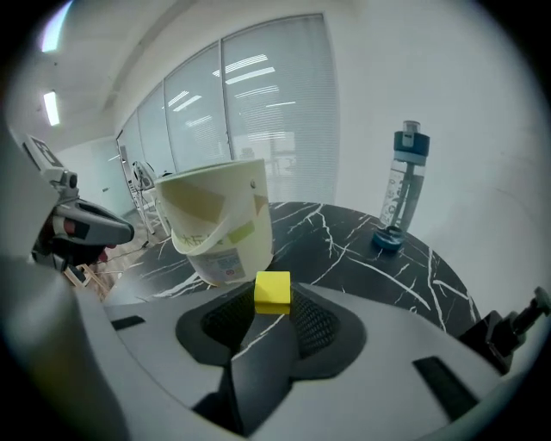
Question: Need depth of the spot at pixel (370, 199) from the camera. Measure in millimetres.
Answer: 1023 millimetres

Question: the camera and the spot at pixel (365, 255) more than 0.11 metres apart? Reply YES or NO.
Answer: YES

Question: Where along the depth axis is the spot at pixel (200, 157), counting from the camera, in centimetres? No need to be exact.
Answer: 143 centimetres

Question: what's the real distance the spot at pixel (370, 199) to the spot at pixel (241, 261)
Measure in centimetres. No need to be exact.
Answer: 127 centimetres

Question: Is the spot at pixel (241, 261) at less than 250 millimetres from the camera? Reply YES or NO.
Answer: YES

